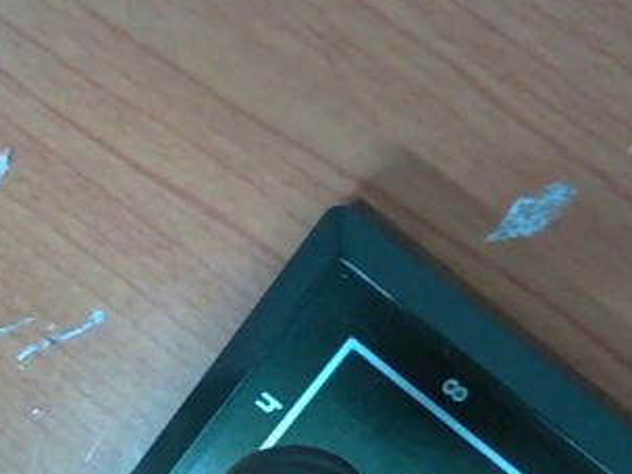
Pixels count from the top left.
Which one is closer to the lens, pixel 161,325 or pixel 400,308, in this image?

pixel 400,308

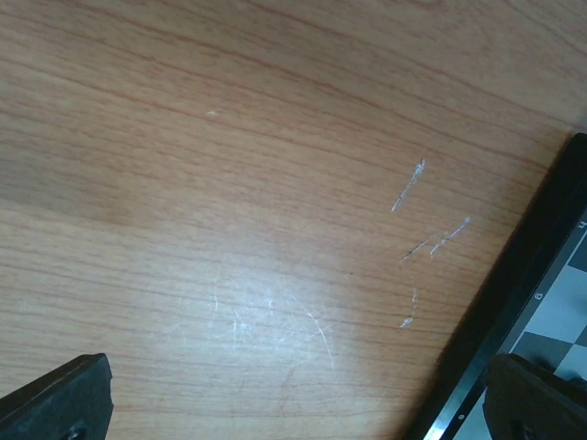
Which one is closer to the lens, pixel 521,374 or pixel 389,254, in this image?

pixel 521,374

